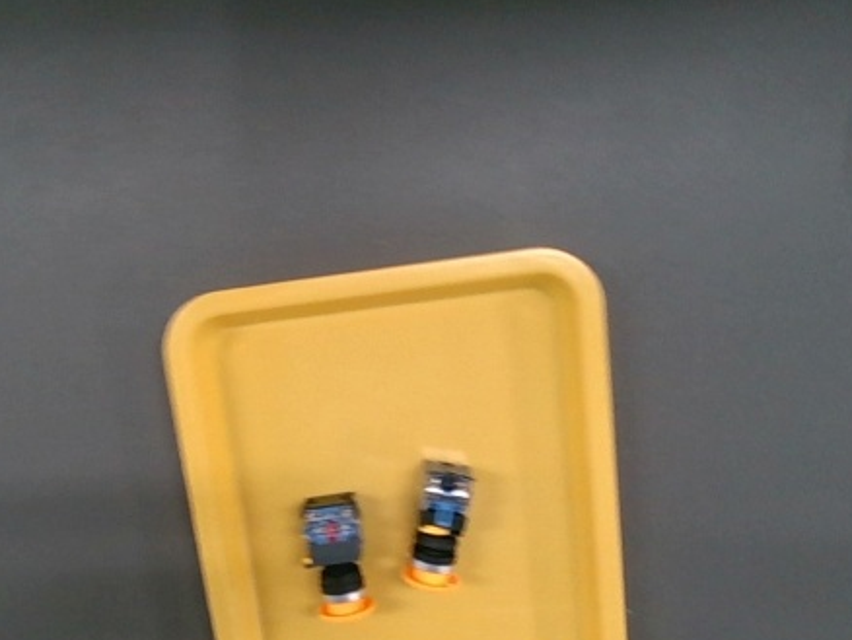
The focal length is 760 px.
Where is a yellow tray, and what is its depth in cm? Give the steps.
Position in the image: (316, 386)
Endpoints: (198, 548), (615, 491)
Size in the image = √((615 − 198)² + (548 − 491)²) = 421 px
Physical size ≈ 26.8 cm
Distance from the camera = focal length × physical size ÷ size in the image = 760 × 26.8 ÷ 421 = 48.4 cm
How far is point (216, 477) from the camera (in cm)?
48.8
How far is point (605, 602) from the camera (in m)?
0.49
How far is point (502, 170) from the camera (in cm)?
46.0
